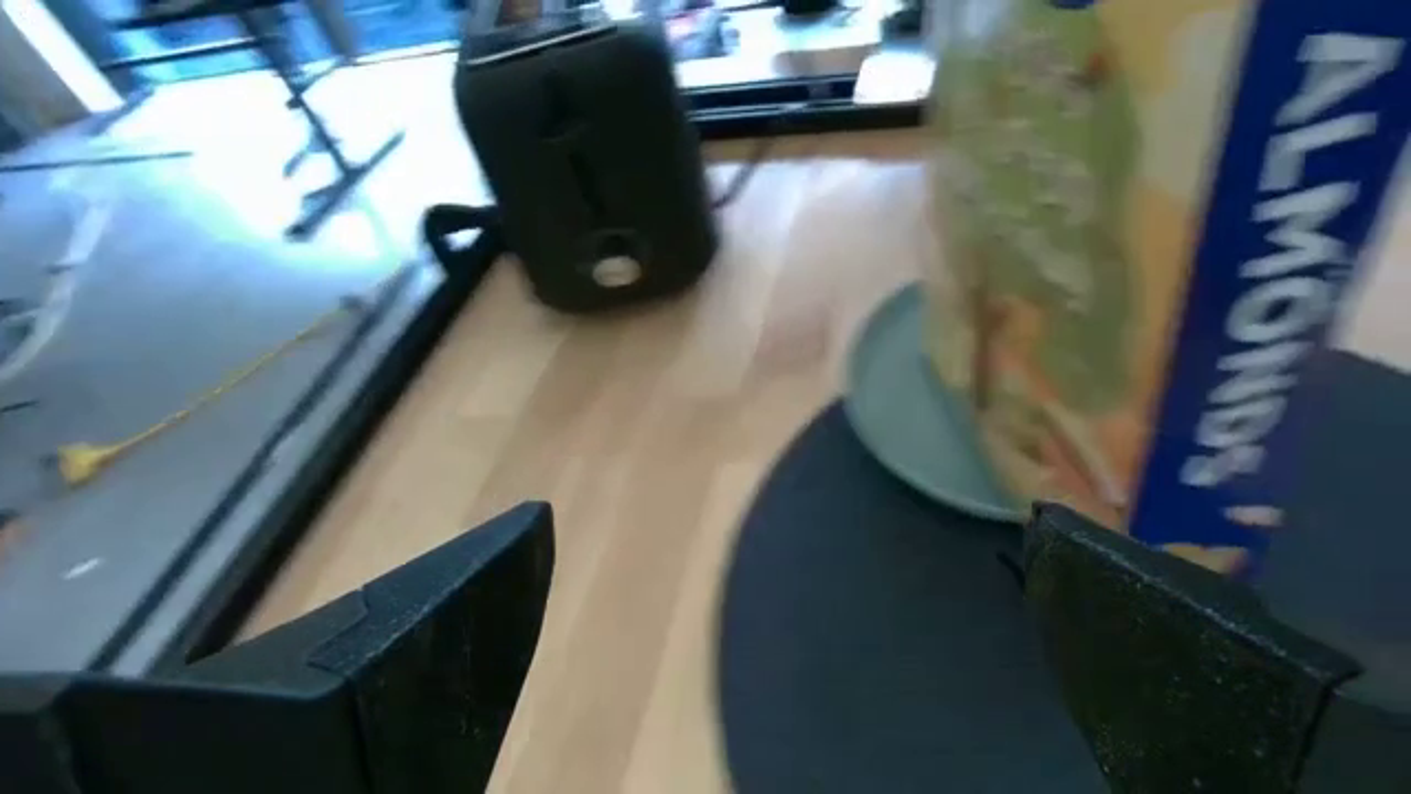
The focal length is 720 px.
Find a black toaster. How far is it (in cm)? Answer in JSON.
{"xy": [585, 164], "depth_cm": 41.5}
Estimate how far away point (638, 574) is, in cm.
35.6
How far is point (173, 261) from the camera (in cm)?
256.8
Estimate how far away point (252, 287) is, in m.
2.333
